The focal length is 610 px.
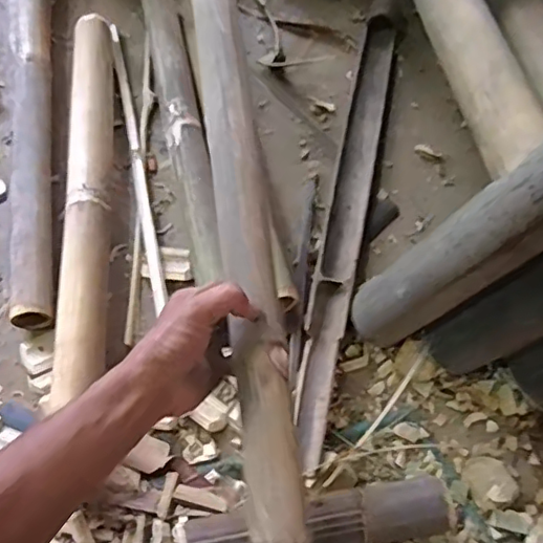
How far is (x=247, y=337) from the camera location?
19.30 inches

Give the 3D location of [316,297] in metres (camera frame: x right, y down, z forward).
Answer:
(0.048, 0.032, 0.702)

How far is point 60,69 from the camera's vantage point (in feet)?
2.880

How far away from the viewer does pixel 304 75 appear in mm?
896

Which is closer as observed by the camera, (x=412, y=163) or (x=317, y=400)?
(x=317, y=400)

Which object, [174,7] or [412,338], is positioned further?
[174,7]

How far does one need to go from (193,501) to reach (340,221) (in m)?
0.377

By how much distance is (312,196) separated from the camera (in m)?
0.796

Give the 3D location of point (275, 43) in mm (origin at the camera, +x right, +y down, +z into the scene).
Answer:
(0, -321, 921)

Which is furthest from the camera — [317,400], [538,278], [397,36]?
[397,36]

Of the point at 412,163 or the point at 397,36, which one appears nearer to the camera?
the point at 412,163

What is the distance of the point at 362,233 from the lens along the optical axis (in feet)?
2.488

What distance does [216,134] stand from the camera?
57.3cm

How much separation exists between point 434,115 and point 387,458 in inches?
19.10

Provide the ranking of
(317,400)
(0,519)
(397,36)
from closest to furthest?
(0,519) < (317,400) < (397,36)

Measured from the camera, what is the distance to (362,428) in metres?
0.659

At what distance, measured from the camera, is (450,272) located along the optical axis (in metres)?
0.589

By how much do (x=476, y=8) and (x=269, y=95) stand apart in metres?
0.319

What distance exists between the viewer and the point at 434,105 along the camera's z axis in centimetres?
89.6

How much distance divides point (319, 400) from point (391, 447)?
0.093 meters

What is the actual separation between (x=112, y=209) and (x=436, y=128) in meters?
0.449

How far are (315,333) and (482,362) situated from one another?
0.182 m

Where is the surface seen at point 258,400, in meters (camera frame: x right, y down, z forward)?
(-0.011, 0.103, 0.470)
